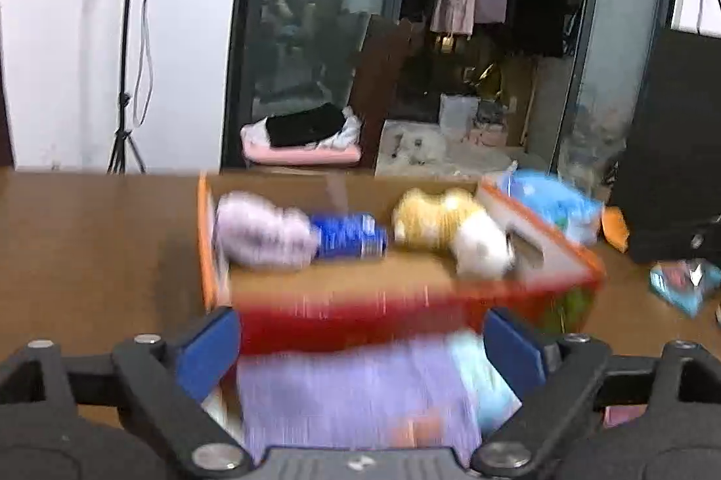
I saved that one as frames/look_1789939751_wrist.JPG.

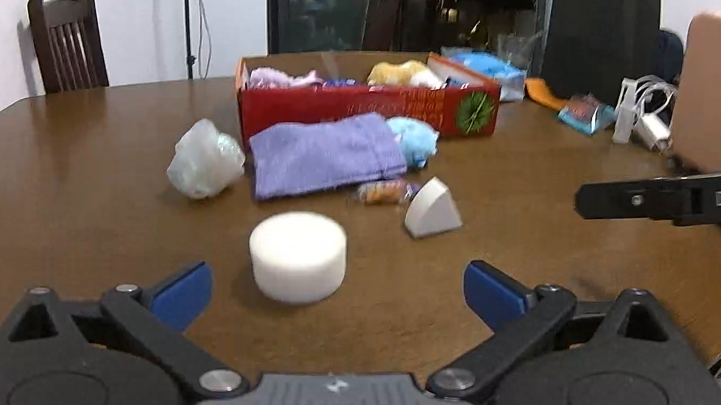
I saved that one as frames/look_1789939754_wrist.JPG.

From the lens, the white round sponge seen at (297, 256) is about 225 mm away.
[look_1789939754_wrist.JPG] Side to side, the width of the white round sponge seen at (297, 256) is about 57 mm.
